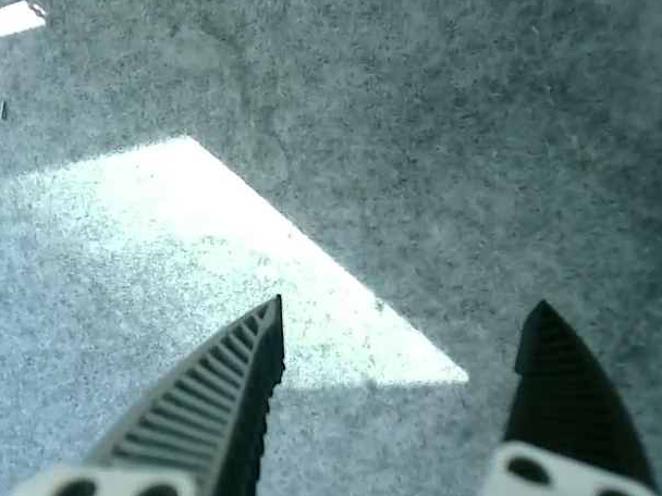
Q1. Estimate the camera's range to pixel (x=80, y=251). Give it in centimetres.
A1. about 25.3cm

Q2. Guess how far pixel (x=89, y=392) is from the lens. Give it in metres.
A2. about 0.262m

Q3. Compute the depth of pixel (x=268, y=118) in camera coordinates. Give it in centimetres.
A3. about 22.4cm

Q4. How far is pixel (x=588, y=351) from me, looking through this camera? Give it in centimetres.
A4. about 10.3cm

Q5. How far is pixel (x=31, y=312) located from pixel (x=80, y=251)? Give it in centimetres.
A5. about 4.7cm

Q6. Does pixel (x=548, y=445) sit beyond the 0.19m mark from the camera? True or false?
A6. false

